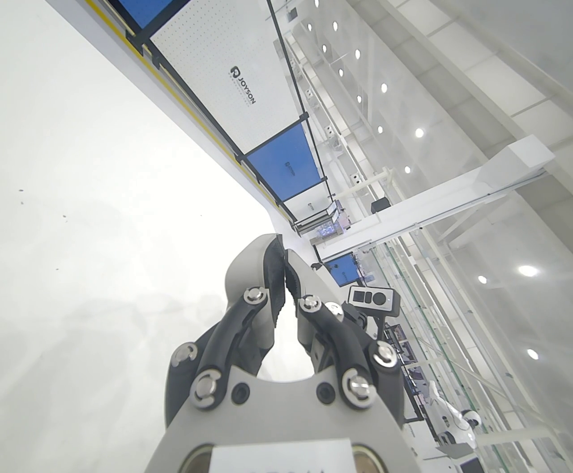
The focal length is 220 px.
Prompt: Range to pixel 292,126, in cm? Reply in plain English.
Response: It's 238cm away.

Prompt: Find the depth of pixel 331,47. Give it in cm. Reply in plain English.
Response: That's 443cm.

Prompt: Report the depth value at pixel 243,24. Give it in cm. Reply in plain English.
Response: 154cm, roughly.

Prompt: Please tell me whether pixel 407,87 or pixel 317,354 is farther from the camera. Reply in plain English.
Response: Pixel 407,87 is further.

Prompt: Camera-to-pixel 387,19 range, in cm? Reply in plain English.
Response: 293cm.

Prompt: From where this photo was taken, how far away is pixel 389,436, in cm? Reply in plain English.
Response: 5cm, roughly.

